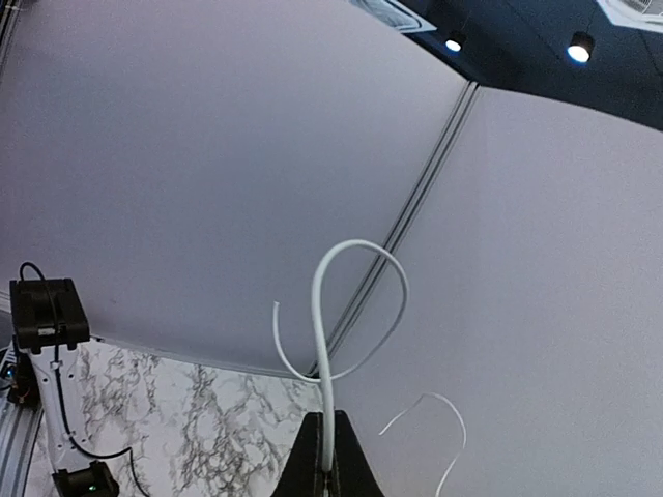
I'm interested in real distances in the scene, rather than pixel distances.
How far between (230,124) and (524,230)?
2.026 ft

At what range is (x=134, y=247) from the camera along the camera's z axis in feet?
2.438

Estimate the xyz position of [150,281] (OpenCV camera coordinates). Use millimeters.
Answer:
(-415, 85, 792)

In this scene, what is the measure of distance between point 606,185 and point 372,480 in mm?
624

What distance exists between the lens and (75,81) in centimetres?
54.1

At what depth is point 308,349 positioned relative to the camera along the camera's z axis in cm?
104.7

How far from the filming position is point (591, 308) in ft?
1.447

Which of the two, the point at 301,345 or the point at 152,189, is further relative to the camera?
the point at 301,345

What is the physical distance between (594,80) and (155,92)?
13.573ft

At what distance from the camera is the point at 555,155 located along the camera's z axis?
56.2 centimetres

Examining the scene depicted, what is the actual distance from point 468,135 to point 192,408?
0.917m

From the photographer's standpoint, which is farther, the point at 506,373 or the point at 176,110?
the point at 176,110

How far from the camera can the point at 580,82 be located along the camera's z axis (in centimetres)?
291.0

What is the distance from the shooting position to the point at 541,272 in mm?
543

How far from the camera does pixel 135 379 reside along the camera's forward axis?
70.9 cm

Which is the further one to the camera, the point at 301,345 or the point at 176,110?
the point at 301,345

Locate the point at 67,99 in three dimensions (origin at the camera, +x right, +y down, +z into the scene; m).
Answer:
(-0.514, -0.294, 0.552)

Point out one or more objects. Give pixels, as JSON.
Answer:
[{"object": "thin whitish cable", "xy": [322, 331]}]
